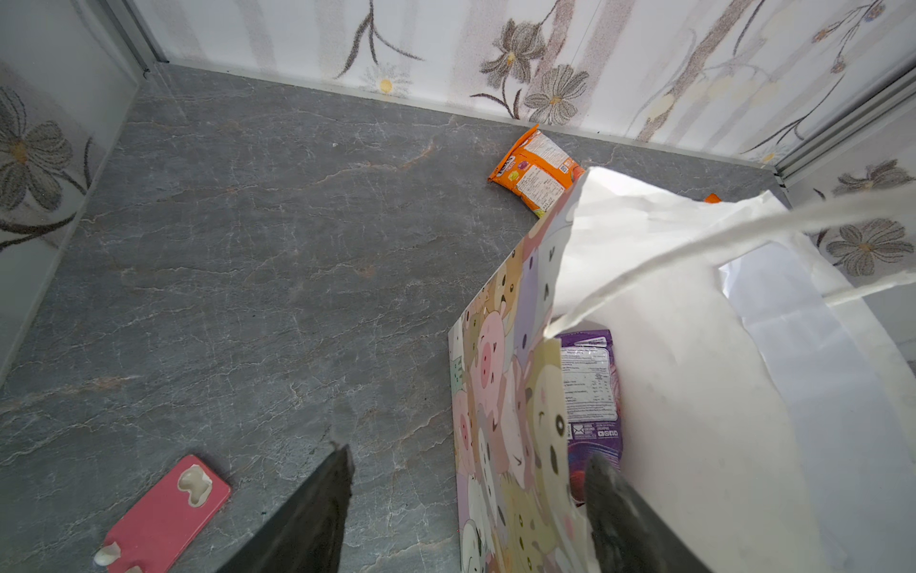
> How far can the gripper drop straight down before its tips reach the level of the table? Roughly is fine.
10 inches
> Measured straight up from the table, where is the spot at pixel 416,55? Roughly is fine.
2 inches
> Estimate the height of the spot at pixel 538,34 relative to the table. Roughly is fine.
4 inches
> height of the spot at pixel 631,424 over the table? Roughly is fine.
4 inches
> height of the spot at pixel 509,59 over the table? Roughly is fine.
3 inches
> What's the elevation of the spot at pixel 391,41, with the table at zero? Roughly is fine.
2 inches
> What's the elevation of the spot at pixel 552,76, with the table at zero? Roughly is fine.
2 inches
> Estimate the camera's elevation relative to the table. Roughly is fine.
14 inches
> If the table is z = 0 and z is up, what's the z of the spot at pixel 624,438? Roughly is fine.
4 inches
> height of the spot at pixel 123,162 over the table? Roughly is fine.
0 inches
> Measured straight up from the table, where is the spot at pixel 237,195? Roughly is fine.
0 inches
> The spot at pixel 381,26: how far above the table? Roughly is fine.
3 inches
